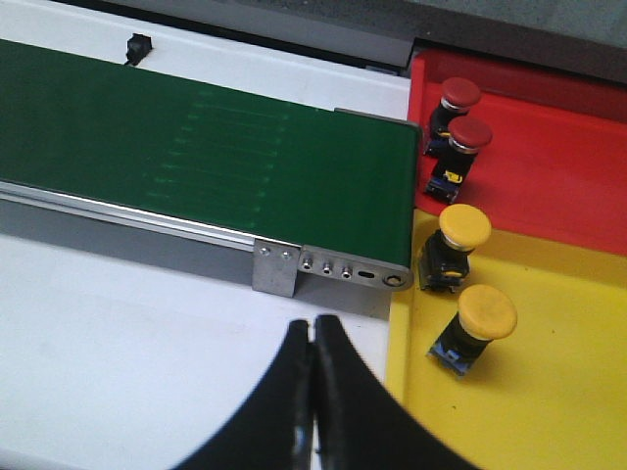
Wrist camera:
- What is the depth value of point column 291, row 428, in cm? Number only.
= 7.0
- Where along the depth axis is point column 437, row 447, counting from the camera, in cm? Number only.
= 6.5
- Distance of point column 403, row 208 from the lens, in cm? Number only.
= 36.1
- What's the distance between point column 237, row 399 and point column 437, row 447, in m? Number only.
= 0.291
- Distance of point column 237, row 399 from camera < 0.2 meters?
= no
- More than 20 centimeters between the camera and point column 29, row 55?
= yes
